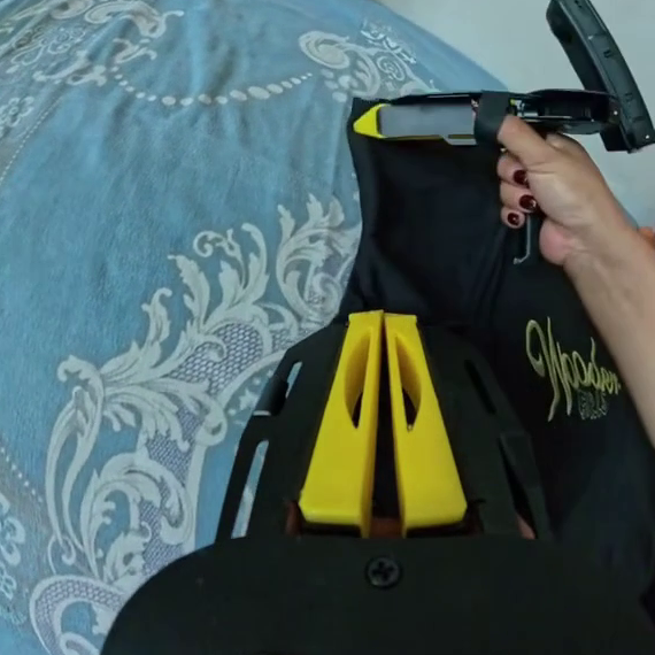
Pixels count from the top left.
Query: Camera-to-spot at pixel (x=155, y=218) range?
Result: 0.251 metres.
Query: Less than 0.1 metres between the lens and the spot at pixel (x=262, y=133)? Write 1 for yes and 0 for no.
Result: 0
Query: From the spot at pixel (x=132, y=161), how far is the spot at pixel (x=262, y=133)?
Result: 0.142 metres.
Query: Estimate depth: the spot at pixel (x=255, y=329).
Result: 0.257 metres.
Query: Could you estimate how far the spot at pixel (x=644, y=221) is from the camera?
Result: 1.024 metres.
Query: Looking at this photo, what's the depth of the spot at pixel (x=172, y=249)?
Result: 0.250 metres.
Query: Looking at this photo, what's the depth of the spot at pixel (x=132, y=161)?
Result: 0.255 metres.
